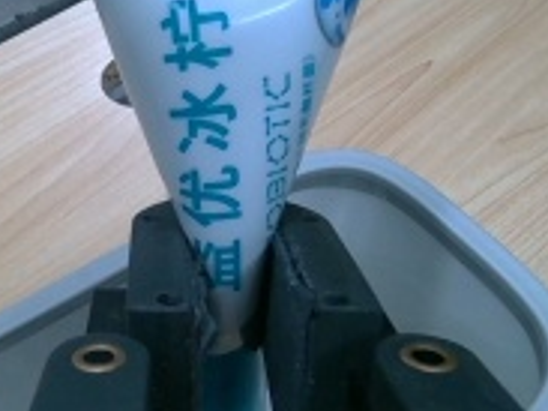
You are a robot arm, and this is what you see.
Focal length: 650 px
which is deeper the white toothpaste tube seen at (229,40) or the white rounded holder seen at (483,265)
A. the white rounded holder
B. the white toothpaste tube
A
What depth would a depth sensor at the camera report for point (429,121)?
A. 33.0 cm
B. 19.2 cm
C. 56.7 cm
A
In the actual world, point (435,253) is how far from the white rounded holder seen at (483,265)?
1.2 cm
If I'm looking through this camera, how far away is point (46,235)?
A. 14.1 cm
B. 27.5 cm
B
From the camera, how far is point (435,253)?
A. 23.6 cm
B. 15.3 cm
B
